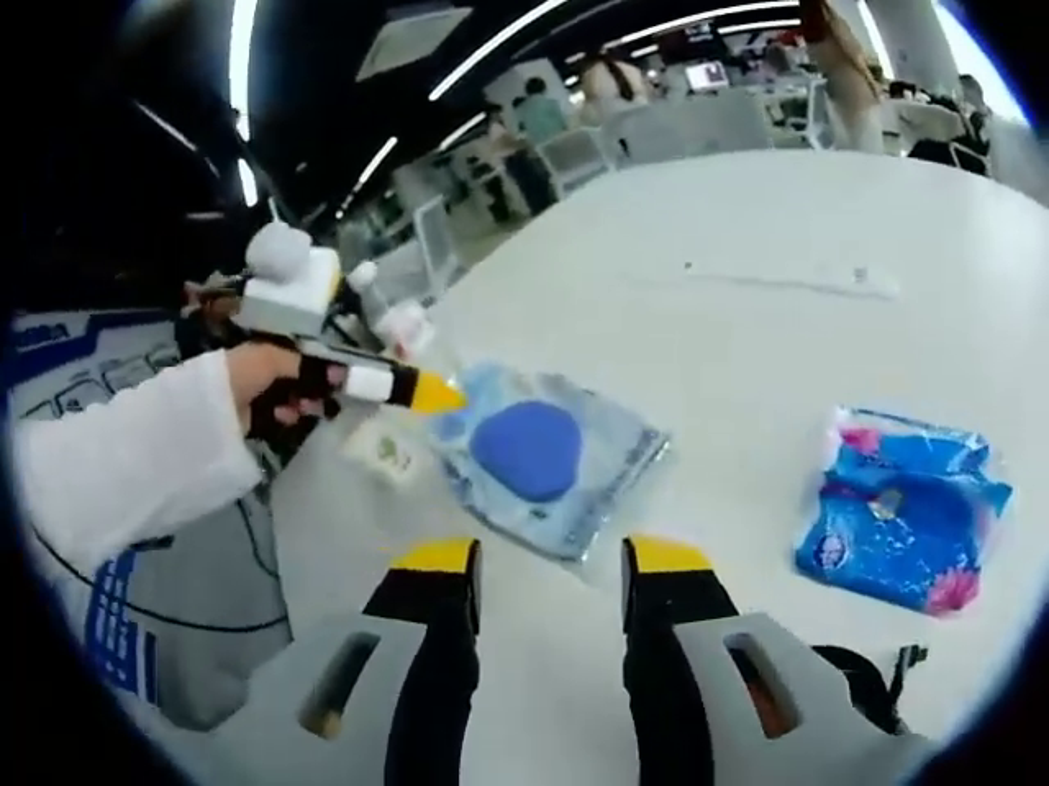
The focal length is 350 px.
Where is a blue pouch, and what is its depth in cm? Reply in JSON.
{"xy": [577, 492], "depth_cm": 21.6}
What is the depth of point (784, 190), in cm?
38.2
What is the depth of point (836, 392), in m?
0.17
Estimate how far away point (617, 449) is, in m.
0.22
